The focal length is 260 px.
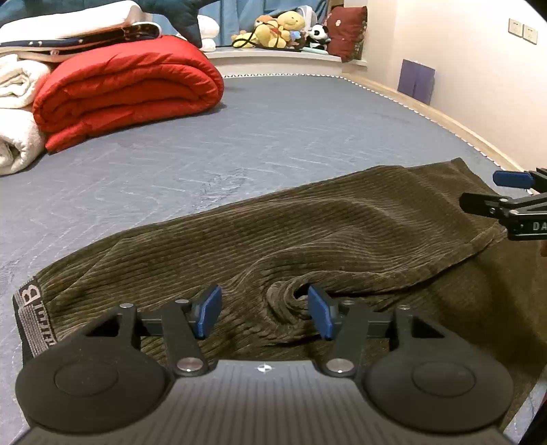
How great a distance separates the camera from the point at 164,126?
633 mm

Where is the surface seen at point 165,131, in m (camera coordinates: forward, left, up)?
(0.604, 0.269, 0.261)

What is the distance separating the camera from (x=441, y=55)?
0.935 meters

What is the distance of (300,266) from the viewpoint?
252 mm

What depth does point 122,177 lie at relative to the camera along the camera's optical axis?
436 mm

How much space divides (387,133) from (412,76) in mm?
808

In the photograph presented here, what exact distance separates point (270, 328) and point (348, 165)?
0.385 m

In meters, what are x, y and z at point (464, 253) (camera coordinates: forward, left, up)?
(0.276, -0.275, -0.033)

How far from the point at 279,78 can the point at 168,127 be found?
2.626 feet

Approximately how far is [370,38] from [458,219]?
57.17 inches

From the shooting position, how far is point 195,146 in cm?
52.8

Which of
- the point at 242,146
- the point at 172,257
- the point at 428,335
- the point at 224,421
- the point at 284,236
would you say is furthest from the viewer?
the point at 242,146

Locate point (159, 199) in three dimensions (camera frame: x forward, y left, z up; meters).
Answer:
(0.385, 0.173, 0.050)

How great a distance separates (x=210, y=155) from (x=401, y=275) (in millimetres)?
414

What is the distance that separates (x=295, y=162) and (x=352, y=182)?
12.5cm

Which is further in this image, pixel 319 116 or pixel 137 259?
pixel 319 116

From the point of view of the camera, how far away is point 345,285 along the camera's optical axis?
0.717 feet

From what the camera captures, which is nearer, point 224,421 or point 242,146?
point 224,421

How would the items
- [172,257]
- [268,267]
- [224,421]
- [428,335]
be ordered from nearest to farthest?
[224,421] < [428,335] < [268,267] < [172,257]

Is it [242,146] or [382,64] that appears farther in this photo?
[382,64]

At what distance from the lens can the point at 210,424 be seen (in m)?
0.041

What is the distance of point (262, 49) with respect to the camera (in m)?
1.199

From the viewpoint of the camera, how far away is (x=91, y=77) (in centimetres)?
45.6
